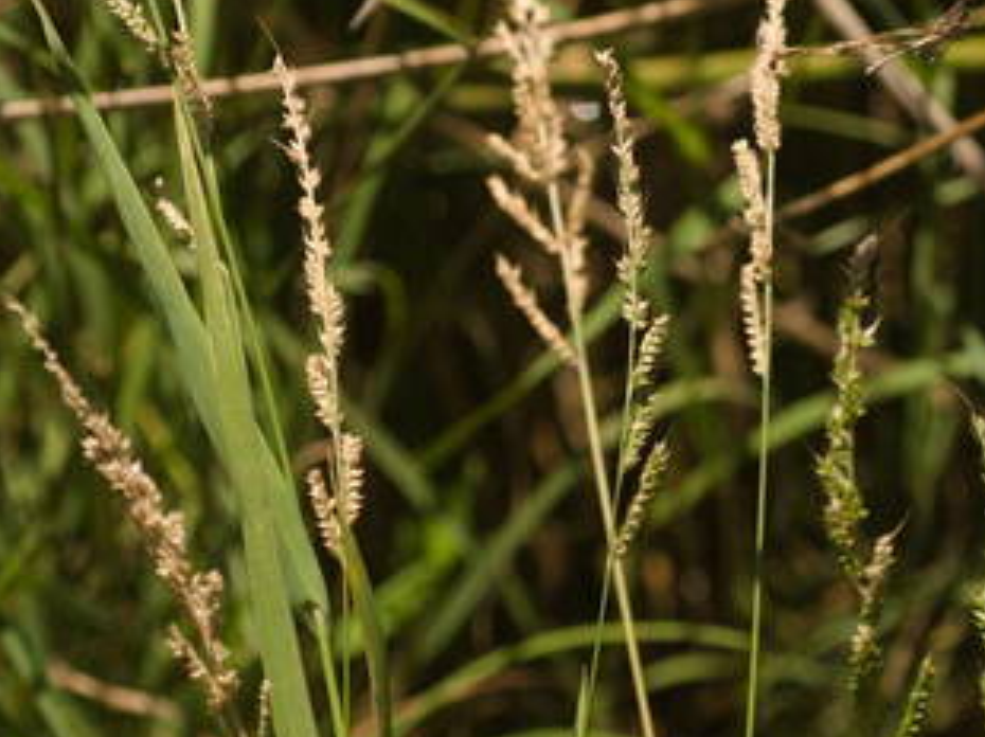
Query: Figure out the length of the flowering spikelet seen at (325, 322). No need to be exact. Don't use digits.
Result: eleven centimetres
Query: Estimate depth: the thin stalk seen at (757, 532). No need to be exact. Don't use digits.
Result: seventy-one centimetres
